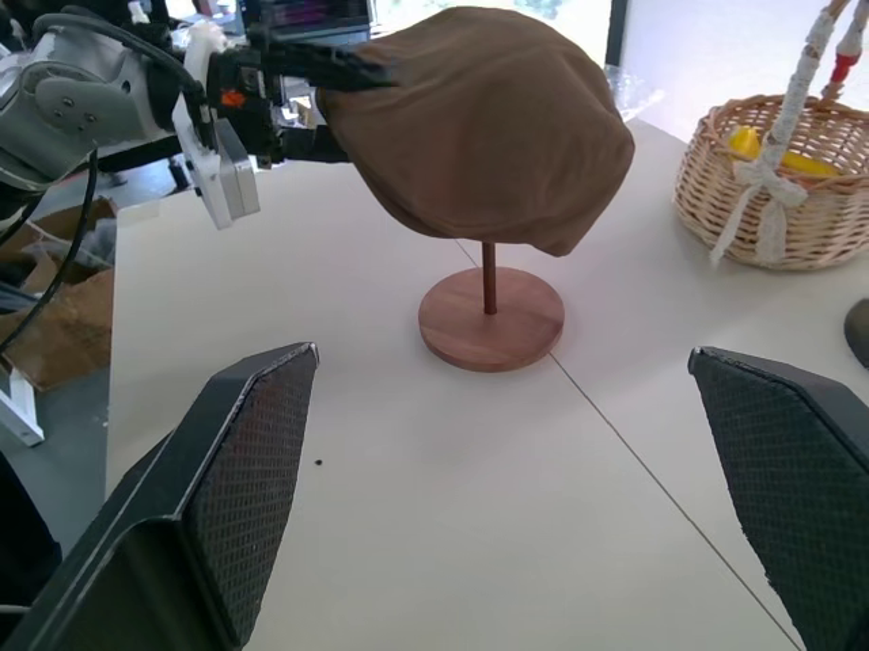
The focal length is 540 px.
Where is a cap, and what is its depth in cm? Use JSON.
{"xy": [482, 122], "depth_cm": 32.9}
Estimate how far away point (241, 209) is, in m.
0.303
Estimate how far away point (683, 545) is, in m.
0.340
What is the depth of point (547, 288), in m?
0.522
